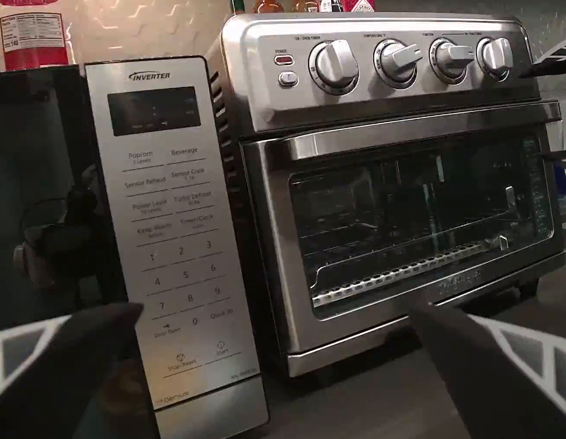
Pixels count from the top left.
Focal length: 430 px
Can you tell me which is farther away, the spot at pixel column 92, row 211 or the spot at pixel column 382, row 63?
The spot at pixel column 382, row 63 is the farther one.
Can you tell me which is farther away, the spot at pixel column 91, row 206 or the spot at pixel column 240, row 19?
The spot at pixel column 240, row 19 is the farther one.
Can you tell me which is farther away, the spot at pixel column 507, row 301 or the spot at pixel column 75, row 97?
The spot at pixel column 507, row 301 is the farther one.
If I'm looking through this camera, how far away is the spot at pixel column 166, row 259? Use centimeters.
Maybe 29.5 cm.
How far from the spot at pixel column 240, row 19 is the spot at pixel column 382, row 63? Use centimeters.
Estimated: 13.6 cm.
